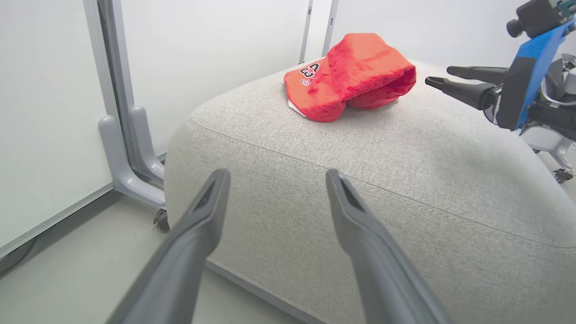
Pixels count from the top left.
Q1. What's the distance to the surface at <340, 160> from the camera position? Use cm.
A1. 29.2cm

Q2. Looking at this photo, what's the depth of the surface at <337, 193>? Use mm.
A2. 89mm

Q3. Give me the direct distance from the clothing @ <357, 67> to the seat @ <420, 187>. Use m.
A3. 0.161m

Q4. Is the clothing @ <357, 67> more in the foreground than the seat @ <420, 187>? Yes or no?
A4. no

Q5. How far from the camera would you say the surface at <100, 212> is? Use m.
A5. 0.607m

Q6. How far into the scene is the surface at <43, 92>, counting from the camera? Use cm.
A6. 41.0cm

